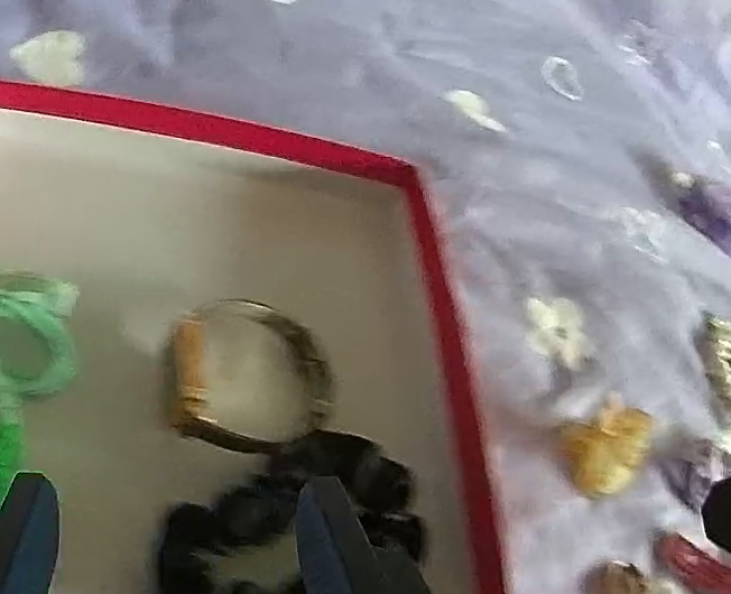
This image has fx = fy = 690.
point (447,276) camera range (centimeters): 27.5
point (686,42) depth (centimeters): 56.9
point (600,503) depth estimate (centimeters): 28.2
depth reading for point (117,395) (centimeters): 21.5
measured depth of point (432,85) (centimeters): 40.0
